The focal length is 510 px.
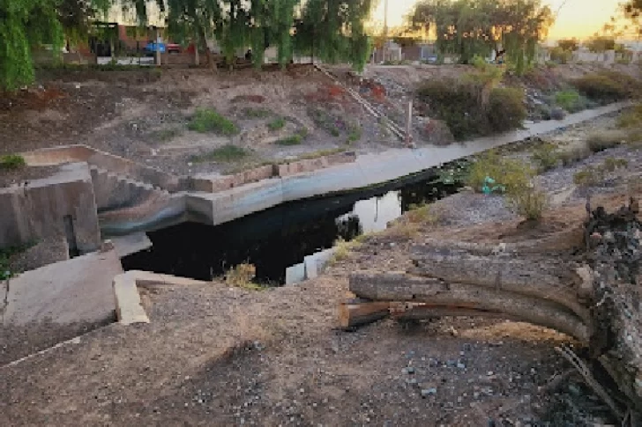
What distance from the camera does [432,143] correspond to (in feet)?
85.4

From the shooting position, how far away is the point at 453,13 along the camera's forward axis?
38188mm

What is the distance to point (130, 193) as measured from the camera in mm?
14820

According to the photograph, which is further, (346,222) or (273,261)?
(346,222)

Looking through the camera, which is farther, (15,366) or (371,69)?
(371,69)

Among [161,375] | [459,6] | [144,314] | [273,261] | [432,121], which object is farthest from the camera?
[459,6]

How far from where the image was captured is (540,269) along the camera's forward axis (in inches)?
211

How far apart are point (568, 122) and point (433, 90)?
37.6 feet

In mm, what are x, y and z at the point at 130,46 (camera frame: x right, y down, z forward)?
(-11418, -10020, 30672)

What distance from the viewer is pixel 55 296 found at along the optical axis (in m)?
8.67

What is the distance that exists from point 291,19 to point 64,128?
36.1ft

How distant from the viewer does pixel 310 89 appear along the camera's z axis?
85.4ft

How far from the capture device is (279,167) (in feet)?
59.7

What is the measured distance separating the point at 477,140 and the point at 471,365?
967 inches

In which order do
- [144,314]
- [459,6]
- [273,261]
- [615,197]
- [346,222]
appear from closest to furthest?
[144,314], [615,197], [273,261], [346,222], [459,6]

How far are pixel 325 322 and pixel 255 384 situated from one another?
1868mm

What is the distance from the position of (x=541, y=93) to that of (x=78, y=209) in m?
35.0

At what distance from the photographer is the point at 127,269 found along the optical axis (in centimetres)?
1277

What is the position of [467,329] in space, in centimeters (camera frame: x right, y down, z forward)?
(176, 140, 616)

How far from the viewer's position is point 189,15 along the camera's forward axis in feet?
72.1

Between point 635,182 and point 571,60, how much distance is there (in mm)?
44437

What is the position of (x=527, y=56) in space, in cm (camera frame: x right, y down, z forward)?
(1479, -1123, 3669)

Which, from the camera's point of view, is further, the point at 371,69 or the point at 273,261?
the point at 371,69
